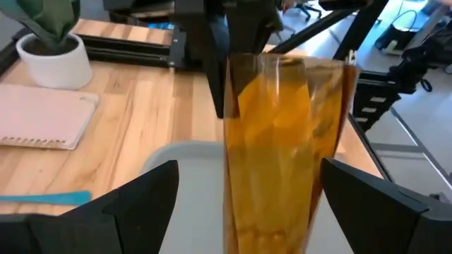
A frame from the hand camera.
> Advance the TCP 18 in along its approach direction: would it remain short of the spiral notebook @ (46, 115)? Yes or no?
no
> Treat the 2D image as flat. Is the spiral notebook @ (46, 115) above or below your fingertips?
The spiral notebook @ (46, 115) appears above the fingertips in the 2D image.
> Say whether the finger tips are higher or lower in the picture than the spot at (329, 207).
In the picture, the finger tips appear higher than the spot at (329, 207).
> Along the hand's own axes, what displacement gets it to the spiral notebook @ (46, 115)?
Move the gripper 30.6 cm left, 4.8 cm down and 25.4 cm forward.
